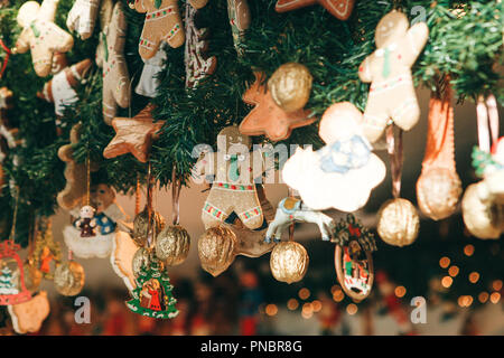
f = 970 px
**Question:** What is the distance between the camera and the decorated gingerbread ornament @ (392, 75)? A rough figure will do.
**Answer:** Around 73 cm.

**Question:** Judge whether the gingerbread star cookie @ (270, 114) lies more than 30 cm away from the camera. True or false?
**Answer:** True.

**Question:** i need the depth for the hanging string @ (394, 158)
A rough figure will do.
**Answer:** About 77 cm from the camera.

**Question:** What is the distance between the decorated gingerbread ornament @ (392, 75) and the white cloud-shaped ornament @ (336, 163), measured point to point? A rough figure will do.
**Answer:** The distance is about 8 cm.

